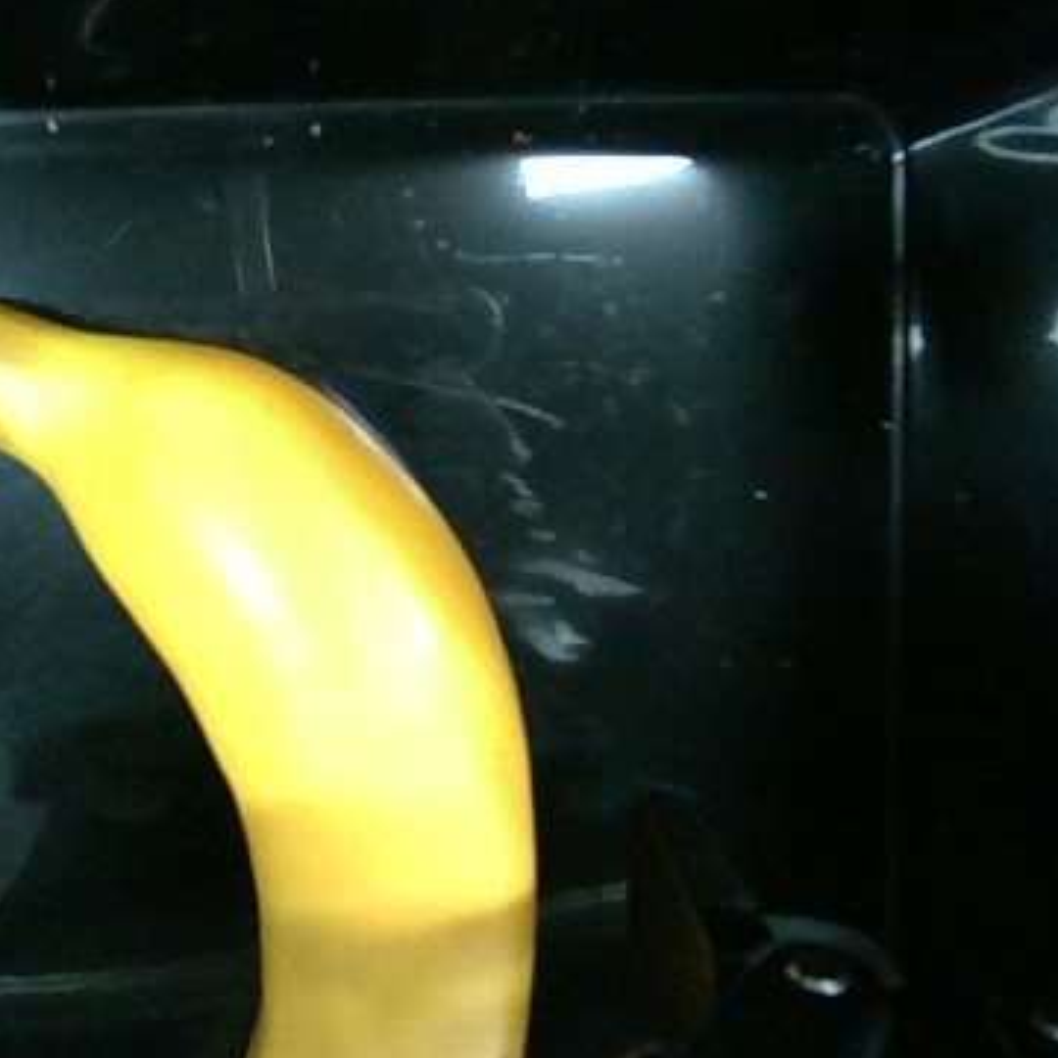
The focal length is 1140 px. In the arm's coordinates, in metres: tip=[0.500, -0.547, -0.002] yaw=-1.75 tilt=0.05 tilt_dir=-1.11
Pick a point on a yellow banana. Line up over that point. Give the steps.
Yellow banana: at (312, 606)
Spot straight below the gripper: (305, 851)
Error right in the picture ≈ 0.002 m
Error up in the picture ≈ 0.044 m
Picture right, in the arm's axes = (cos(yaw), sin(yaw)) = (cos(-1.75), sin(-1.75)) = (-0.178, -0.984)
Picture up, in the arm's axes = (-sin(yaw), cos(yaw)) = (0.984, -0.178)
Move = error right · picture right + error up · picture up = 0.002 · (-0.178, -0.984) + 0.044 · (0.984, -0.178) = (0.043, -0.010) m
New position = tip + move = (0.500, -0.547) + (0.043, -0.010) = (0.543, -0.557) m
Distance to move = √(0.043² + (-0.010)²) = 0.044 m
Lined up to begin with (within 0.02 m)? 0.044 ≥ 0.02, so no
